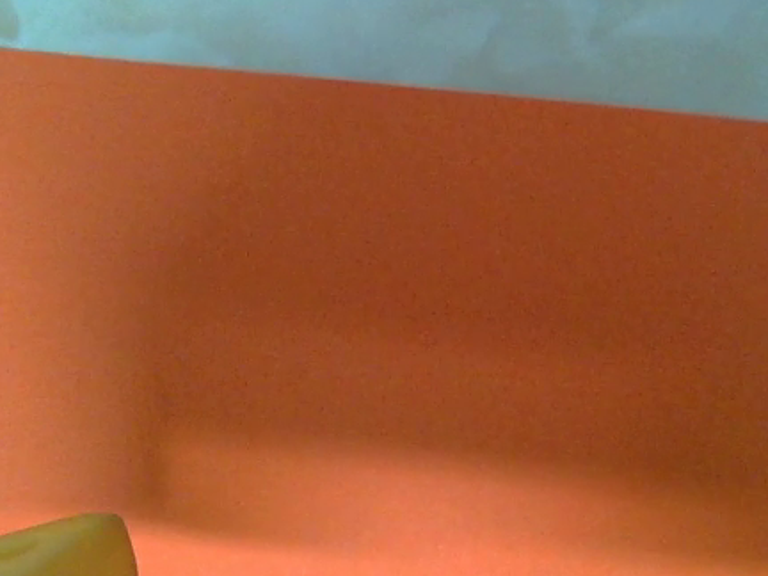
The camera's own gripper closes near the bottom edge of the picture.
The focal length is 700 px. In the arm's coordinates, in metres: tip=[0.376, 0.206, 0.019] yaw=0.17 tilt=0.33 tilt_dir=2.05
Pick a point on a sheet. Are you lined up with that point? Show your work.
Sheet: pixel (438, 297)
Where the gripper would land: (485, 510)
Gap right in the picture: about -0.007 m
Gap up in the picture: about 0.033 m
Picture right, in the arm's axes = (cos(yaw), sin(yaw)) = (cos(0.17), sin(0.17)) = (0.986, 0.169)
Picture up, in the arm's axes = (-sin(yaw), cos(yaw)) = (-0.169, 0.986)
Move = gap right * picture right + gap up * picture up = -0.007 * (0.986, 0.169) + 0.033 * (-0.169, 0.986) = (-0.012, 0.031) m
Goal = tip + move = (0.376, 0.206) + (-0.012, 0.031) = (0.364, 0.237) m
Distance to move = sqrt((-0.012)^2 + 0.031^2) = 0.033 m
Lined up (within 0.02 m)? 0.033 >= 0.02, so no
